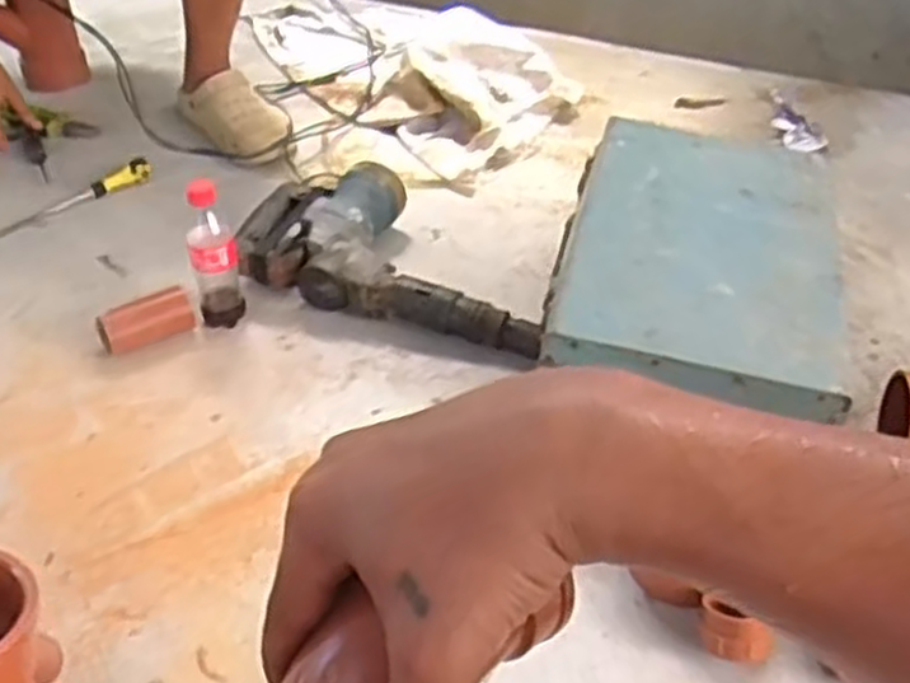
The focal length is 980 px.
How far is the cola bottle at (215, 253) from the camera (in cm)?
116.2
